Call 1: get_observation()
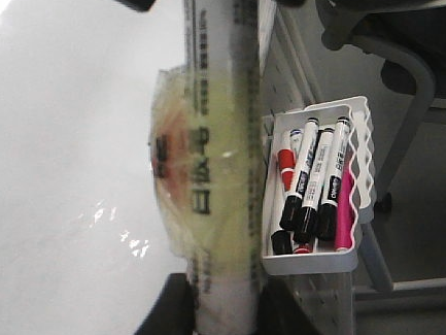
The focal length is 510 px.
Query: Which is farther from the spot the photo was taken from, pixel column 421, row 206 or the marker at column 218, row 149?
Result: pixel column 421, row 206
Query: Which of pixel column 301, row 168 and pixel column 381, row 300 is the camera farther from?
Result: pixel column 381, row 300
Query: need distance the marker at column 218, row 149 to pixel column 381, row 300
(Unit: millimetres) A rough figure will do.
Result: 1228
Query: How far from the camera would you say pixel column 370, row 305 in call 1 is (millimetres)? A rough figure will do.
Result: 1215
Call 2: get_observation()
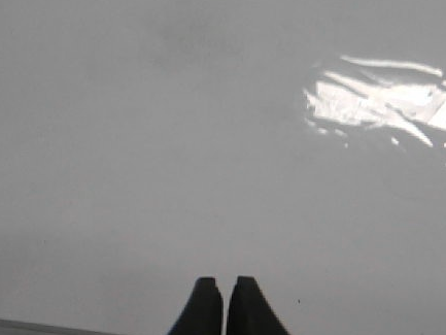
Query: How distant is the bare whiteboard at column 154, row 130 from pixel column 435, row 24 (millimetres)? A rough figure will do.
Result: 148
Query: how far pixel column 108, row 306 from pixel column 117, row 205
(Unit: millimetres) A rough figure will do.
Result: 45
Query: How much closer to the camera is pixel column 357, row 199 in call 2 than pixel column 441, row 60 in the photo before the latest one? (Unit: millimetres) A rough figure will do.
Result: 685
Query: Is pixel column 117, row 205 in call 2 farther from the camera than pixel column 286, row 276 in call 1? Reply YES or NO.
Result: NO
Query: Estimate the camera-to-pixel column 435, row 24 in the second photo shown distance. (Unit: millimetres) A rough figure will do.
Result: 253
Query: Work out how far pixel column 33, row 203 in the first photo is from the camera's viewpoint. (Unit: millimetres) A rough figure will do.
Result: 239
